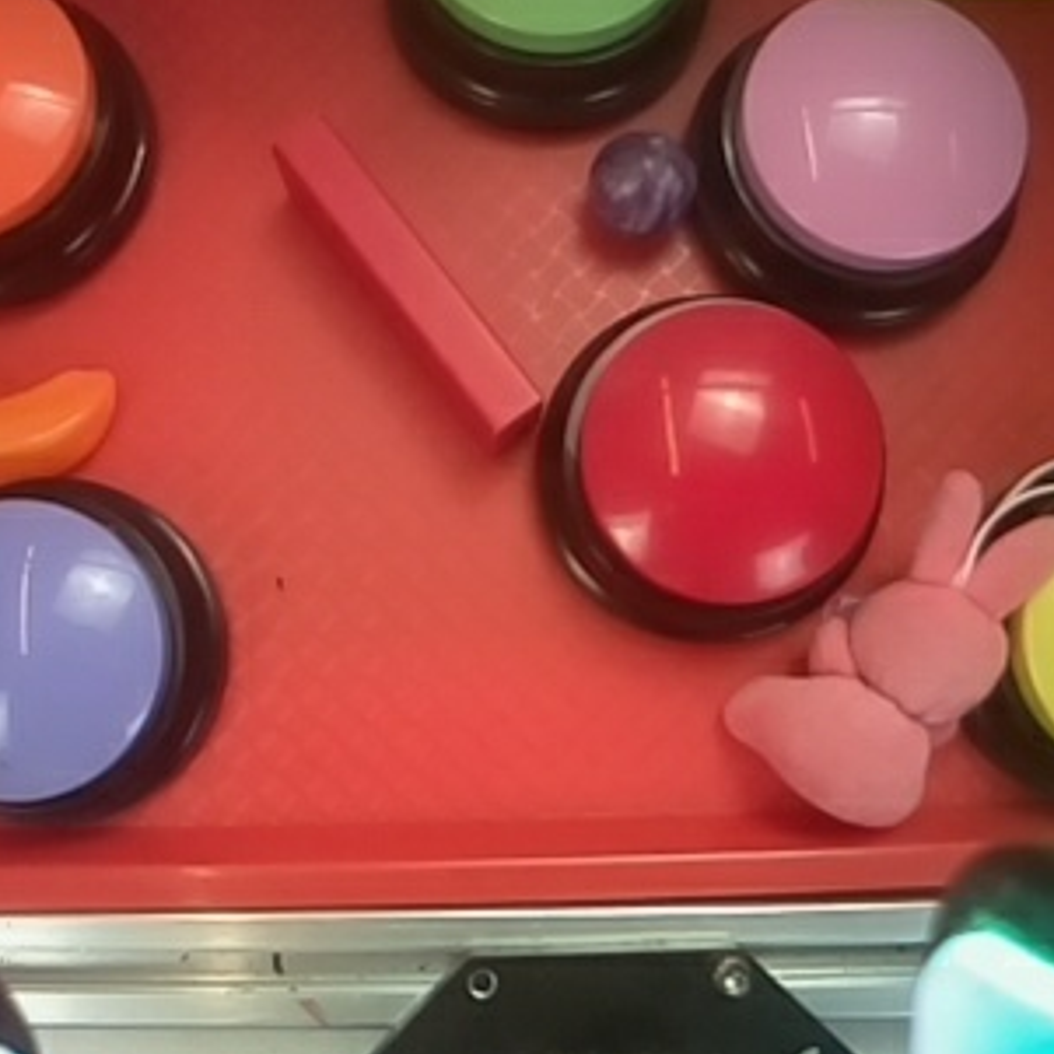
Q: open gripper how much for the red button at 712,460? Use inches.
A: 3 in
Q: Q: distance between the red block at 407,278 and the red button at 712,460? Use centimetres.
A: 9 cm
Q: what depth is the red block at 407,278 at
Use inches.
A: 11 in
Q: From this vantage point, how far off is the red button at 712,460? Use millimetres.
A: 267 mm
